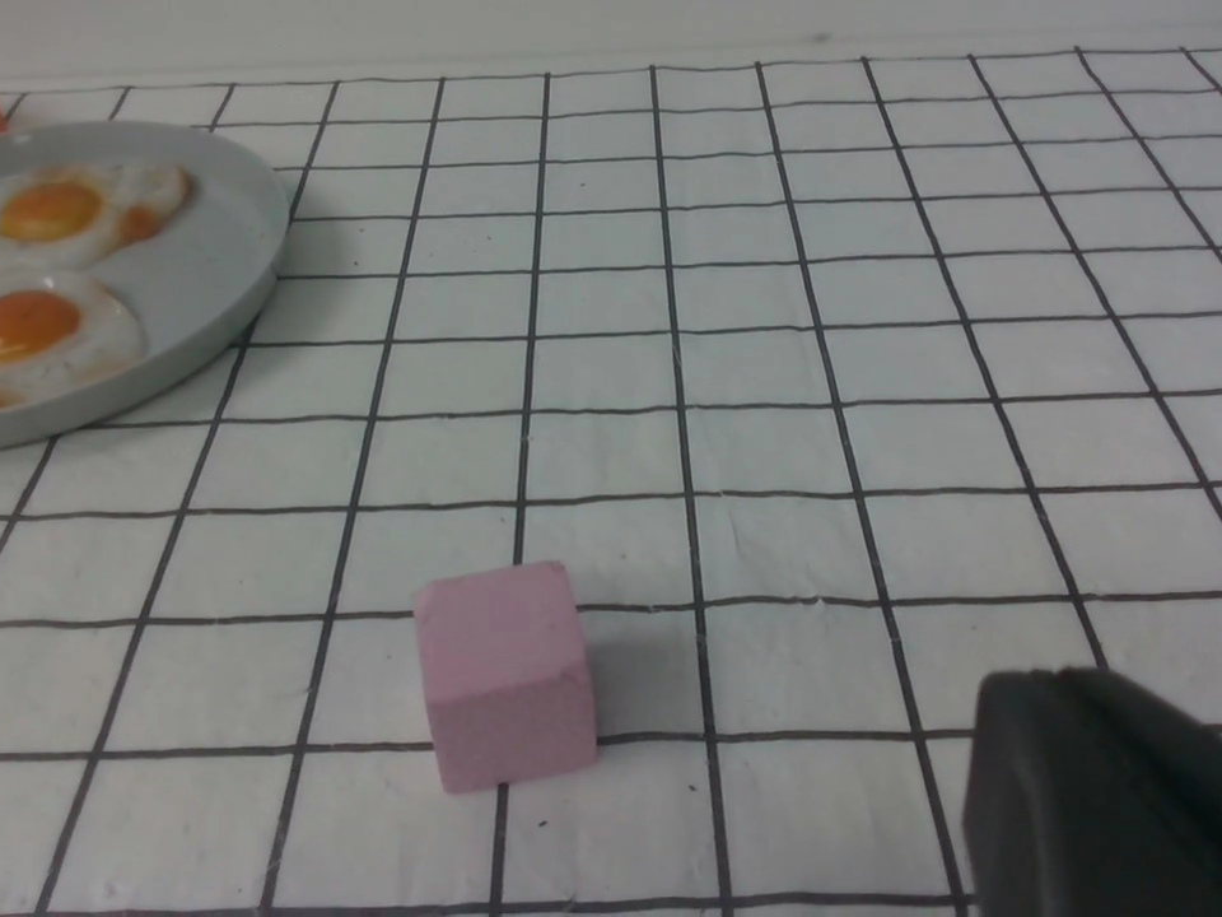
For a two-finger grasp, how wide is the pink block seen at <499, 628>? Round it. 0.03 meters
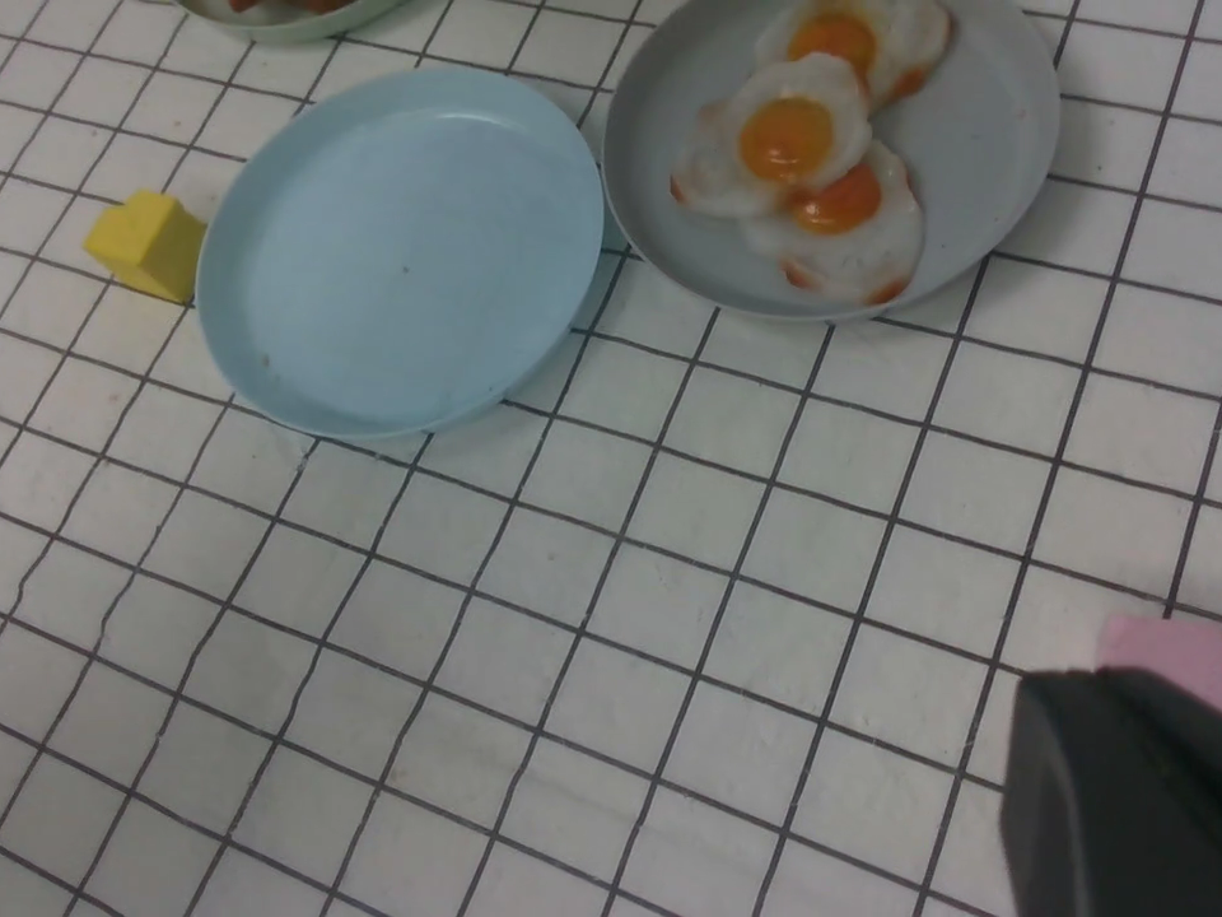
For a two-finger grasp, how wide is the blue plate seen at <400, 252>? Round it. 0.19 meters
